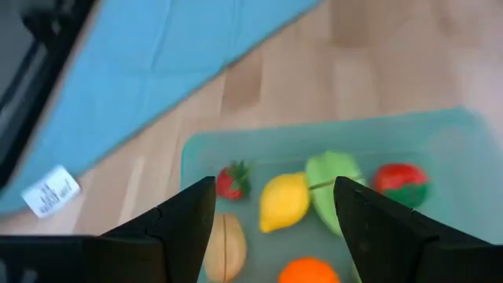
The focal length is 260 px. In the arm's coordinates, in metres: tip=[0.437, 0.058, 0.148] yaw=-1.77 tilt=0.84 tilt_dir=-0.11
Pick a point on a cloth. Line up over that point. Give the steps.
Cloth: at (150, 71)
Going straight down, the gripper lands at: (280, 238)
Gap right in the picture ≈ -0.166 m
Gap up in the picture ≈ 0.213 m
Picture right, in the arm's axes = (cos(yaw), sin(yaw)) = (cos(-1.77), sin(-1.77)) = (-0.198, -0.980)
Picture up, in the arm's axes = (-sin(yaw), cos(yaw)) = (0.980, -0.198)
Move = gap right × picture right + gap up × picture up = -0.166 × (-0.198, -0.980) + 0.213 × (0.980, -0.198) = (0.242, 0.121) m
New position = tip + move = (0.437, 0.058) + (0.242, 0.121) = (0.679, 0.179) m
Length of the move = √(0.242² + 0.121²) = 0.271 m
Lined up before moving (within 0.02 m)? 0.271 ≥ 0.02, so no
